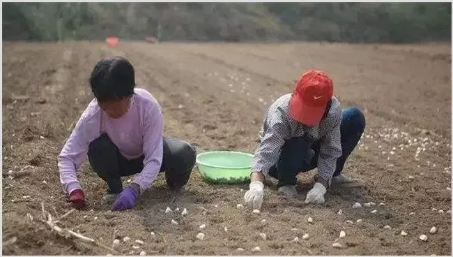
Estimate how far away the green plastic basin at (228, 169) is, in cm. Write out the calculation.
Edges: (196, 163), (252, 163)
True span ≈ 32.5 cm
Span in the image = 252 - 196 = 56 px
Focal length ≈ 610 px
Distance = focal length × true span / span in the image = 610 × 32.5 / 56 = 354.0 cm
